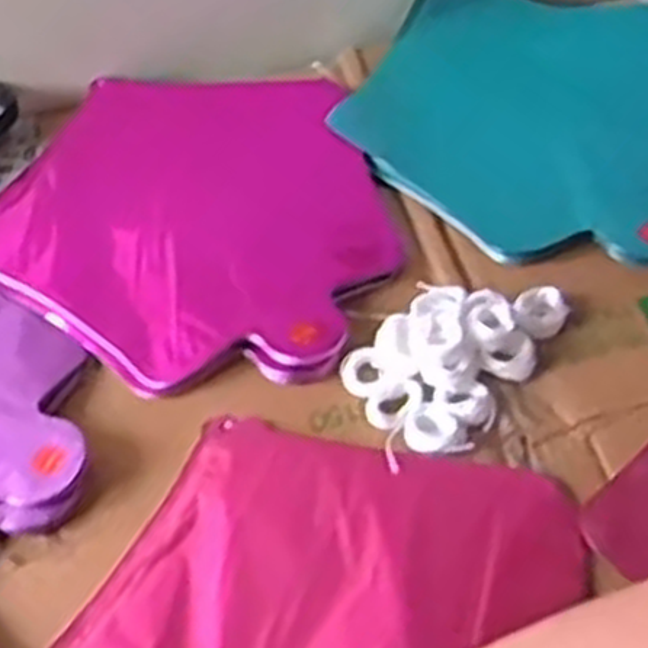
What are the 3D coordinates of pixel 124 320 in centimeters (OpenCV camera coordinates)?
(-10.9, -0.2, 61.1)

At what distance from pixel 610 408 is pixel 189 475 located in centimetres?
21.4

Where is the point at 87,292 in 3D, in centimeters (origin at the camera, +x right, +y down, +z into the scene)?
(-13.2, -1.8, 62.6)

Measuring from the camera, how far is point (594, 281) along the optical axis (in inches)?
24.60

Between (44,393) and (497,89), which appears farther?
(497,89)

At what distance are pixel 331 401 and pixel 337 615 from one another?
12.4 centimetres

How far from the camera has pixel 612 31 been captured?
2.487 feet

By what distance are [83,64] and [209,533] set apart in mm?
367

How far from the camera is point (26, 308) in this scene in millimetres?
622

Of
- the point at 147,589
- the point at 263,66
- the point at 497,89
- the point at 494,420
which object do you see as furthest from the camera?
the point at 263,66

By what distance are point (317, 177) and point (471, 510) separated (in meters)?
0.243

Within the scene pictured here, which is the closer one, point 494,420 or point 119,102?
point 494,420

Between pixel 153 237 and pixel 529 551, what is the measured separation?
0.283m

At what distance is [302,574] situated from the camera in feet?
1.647

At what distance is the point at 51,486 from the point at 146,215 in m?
0.188

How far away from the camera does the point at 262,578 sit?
0.503 metres

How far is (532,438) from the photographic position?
56.4cm

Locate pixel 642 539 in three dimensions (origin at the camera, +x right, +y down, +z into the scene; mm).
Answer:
(149, 101, 524)

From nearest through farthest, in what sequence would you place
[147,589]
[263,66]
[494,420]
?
[147,589] → [494,420] → [263,66]

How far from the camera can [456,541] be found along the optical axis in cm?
51.1

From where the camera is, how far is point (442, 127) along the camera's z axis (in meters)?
0.693

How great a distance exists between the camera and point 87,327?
61.3 cm

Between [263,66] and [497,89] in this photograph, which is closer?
[497,89]
